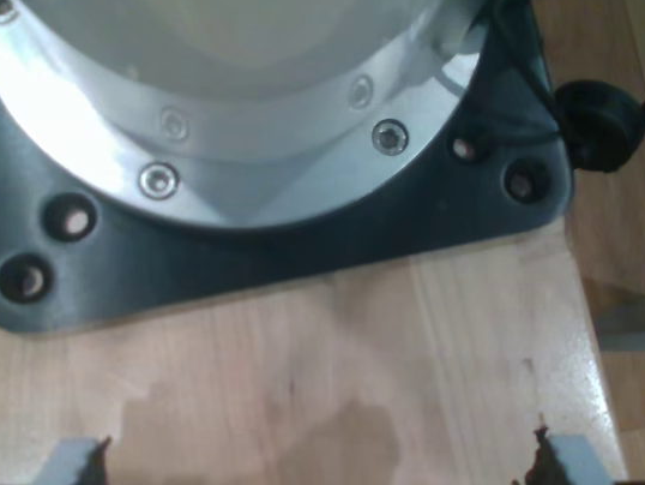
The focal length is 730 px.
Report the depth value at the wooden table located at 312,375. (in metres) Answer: 0.180 m
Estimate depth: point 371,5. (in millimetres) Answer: 79 mm
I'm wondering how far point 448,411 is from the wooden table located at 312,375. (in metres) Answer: 0.035 m
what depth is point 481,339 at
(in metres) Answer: 0.184 m
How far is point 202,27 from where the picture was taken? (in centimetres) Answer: 7.8 cm
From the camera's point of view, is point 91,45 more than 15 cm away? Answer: no
